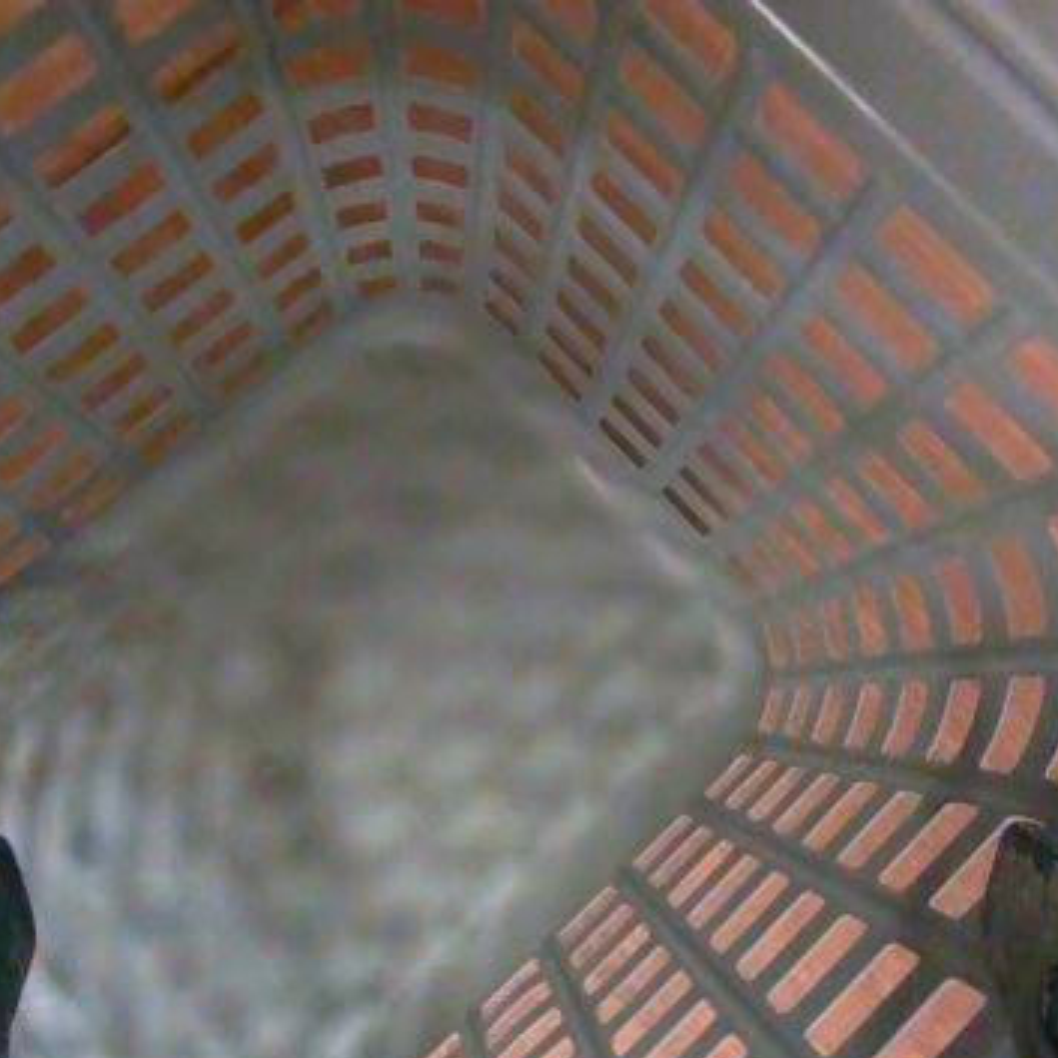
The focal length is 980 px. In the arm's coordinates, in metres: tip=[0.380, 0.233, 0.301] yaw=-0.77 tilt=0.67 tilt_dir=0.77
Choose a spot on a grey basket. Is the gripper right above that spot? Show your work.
Grey basket: at (1002, 379)
Where the gripper would land: (489, 784)
Offset right in the image ≈ 0.100 m
Offset up in the image ≈ 0.087 m
Image right, in the arm's axes = (cos(yaw), sin(yaw)) = (cos(-0.77), sin(-0.77)) = (0.718, -0.696)
Image up, in the arm's axes = (-sin(yaw), cos(yaw)) = (0.696, 0.718)
Move = offset right · image right + offset up · image up = 0.100 · (0.718, -0.696) + 0.087 · (0.696, 0.718) = (0.132, -0.007) m
Target = tip + move = (0.380, 0.233) + (0.132, -0.007) = (0.512, 0.226) m
Length of the move = √(0.132² + (-0.007)²) = 0.132 m
Lined up (within 0.02 m)? 0.132 ≥ 0.02, so no
